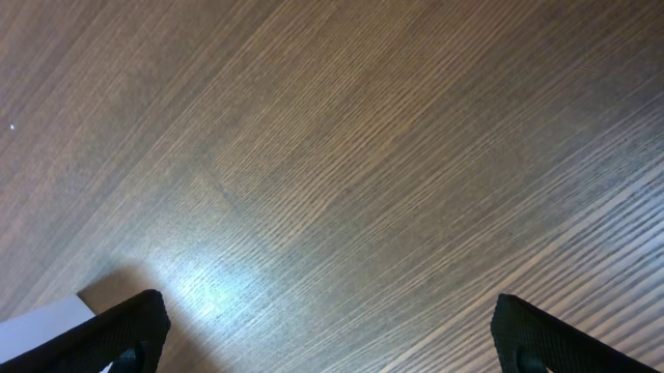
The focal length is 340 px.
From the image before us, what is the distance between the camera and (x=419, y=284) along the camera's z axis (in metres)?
0.247

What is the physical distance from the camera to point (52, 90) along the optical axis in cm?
31.8

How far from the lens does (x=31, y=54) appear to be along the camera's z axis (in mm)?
321

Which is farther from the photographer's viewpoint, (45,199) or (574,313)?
(45,199)

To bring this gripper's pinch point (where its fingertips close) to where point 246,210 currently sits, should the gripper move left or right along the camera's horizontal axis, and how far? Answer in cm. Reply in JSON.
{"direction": "left", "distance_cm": 6.8}

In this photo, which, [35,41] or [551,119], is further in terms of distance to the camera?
[35,41]

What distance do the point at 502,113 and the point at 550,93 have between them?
0.031 meters

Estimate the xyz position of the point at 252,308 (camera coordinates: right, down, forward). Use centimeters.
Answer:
(-6.4, 10.4, 28.2)

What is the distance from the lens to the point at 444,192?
0.237 meters

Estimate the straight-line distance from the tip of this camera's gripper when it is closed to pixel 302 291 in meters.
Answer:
0.184

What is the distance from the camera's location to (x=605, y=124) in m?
0.211

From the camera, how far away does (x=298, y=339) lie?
274mm

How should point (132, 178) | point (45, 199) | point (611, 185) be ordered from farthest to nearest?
point (45, 199) → point (132, 178) → point (611, 185)

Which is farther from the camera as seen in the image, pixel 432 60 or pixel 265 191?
pixel 265 191

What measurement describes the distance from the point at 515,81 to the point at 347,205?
5.61 inches

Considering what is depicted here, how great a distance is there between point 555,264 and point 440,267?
0.074 m

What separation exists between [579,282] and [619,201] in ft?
0.190

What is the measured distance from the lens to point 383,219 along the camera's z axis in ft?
0.819

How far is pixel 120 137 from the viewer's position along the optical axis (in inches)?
11.91

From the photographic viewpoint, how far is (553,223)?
22.2 centimetres

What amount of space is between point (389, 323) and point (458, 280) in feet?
0.200

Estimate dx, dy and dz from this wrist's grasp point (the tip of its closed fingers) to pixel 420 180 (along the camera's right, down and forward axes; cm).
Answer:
(6.6, -3.8, 14.6)

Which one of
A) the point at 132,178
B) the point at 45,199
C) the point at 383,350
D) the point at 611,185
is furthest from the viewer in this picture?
the point at 45,199

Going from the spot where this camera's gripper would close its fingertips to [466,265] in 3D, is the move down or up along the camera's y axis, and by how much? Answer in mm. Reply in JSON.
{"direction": "down", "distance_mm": 22}

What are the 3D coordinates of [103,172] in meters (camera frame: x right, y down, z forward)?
(-0.210, -0.012, 0.310)

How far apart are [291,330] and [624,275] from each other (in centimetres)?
23.7

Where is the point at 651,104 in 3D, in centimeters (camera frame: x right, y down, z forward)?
(19.7, -5.0, 20.4)
